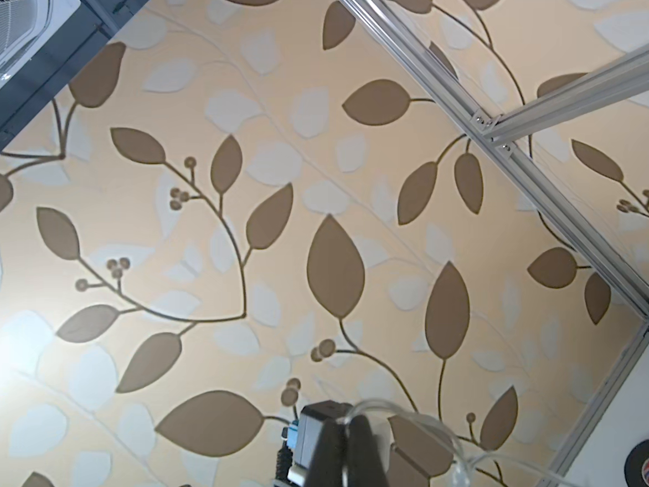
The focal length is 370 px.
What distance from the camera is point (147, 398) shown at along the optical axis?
58.5 cm

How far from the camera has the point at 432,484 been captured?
0.641m

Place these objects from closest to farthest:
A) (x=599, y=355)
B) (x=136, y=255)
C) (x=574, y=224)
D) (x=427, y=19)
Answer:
(x=427, y=19) → (x=136, y=255) → (x=574, y=224) → (x=599, y=355)

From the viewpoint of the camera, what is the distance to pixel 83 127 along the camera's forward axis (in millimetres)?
561

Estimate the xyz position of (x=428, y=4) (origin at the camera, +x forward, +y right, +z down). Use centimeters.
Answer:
(50.1, 14.6, -31.2)

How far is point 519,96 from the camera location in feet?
1.673

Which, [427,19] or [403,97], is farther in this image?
[403,97]

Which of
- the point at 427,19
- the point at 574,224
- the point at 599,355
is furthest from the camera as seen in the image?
the point at 599,355

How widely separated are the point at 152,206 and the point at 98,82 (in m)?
0.191

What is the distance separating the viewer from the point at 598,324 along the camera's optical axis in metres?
0.667

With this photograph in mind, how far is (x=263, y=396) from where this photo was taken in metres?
0.606

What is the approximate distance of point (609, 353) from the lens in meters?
0.670

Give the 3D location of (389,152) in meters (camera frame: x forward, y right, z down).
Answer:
(0.613, 0.110, -0.144)

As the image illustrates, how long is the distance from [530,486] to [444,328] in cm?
30.2

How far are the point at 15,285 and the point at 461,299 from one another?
69.0 centimetres

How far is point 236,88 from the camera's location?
583 millimetres

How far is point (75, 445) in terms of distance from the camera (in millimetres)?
575

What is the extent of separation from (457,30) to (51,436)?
2.618ft

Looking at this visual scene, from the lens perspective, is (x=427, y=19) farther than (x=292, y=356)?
No

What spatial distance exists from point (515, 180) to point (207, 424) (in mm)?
632

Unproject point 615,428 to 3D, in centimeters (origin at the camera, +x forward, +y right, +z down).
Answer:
(57.5, 45.4, 26.8)

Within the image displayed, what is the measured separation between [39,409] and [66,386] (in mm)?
46
